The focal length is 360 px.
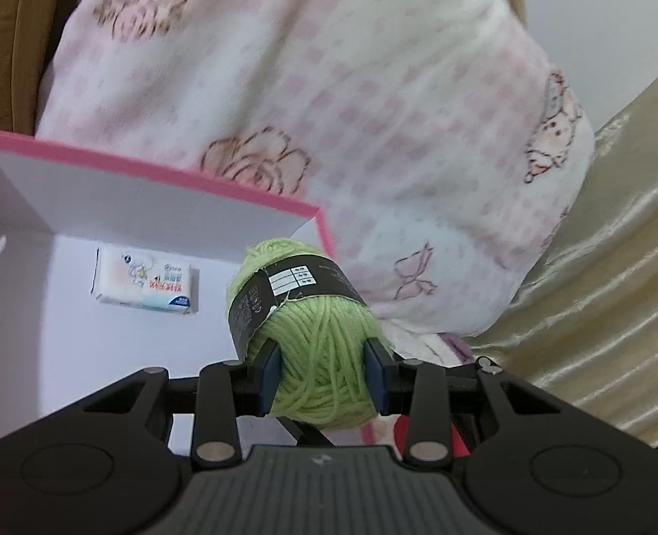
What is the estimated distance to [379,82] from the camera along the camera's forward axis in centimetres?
25.5

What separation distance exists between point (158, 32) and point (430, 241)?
317 millimetres

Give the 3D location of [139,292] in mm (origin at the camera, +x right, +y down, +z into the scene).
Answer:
(-146, 20, 253)

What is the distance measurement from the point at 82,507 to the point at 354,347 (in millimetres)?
112

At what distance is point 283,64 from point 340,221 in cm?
15.2

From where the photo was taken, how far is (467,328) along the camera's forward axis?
0.479 meters

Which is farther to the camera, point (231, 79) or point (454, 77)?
point (454, 77)

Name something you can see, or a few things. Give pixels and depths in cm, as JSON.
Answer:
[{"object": "small white tissue pack", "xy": [145, 280], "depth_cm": 25.9}, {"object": "pink checked pillow", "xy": [364, 131], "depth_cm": 28.5}, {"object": "open pink box", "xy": [145, 170], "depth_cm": 20.9}, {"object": "green yarn ball", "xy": [320, 350], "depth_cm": 13.7}]

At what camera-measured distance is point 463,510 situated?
0.046 m

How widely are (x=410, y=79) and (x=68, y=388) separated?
1.150ft

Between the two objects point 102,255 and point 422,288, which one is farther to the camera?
point 422,288

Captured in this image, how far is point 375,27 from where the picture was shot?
0.728 ft

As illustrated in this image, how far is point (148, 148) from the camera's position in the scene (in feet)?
0.765

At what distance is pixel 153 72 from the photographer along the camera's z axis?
0.651 feet

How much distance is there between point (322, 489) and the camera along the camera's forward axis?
0.170 ft

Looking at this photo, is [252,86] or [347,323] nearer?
[347,323]

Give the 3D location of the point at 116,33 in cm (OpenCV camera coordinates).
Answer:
(-14.2, -15.7, 17.4)

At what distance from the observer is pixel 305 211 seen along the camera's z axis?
0.963ft
